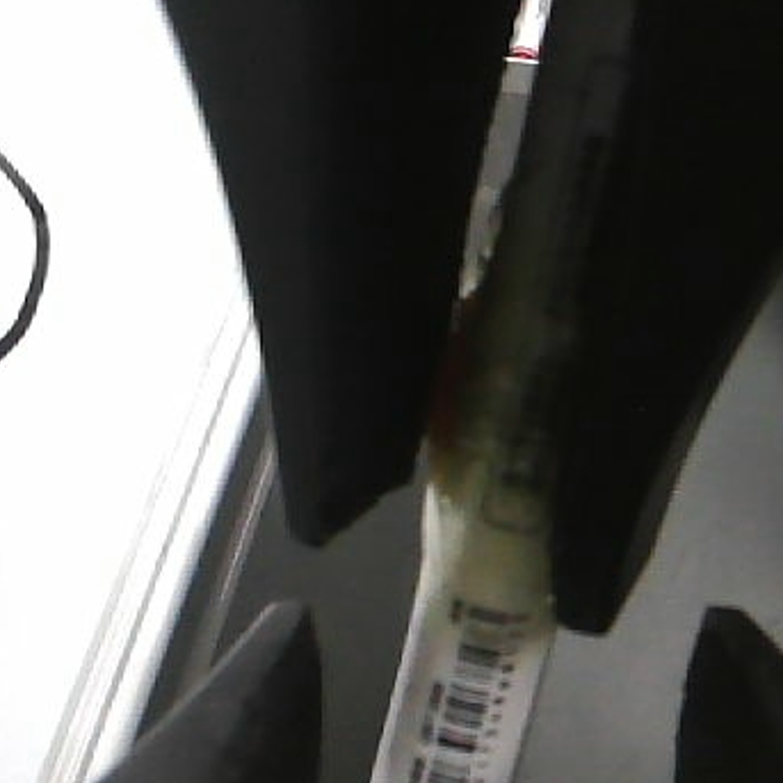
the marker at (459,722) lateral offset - Left 0.4 centimeters
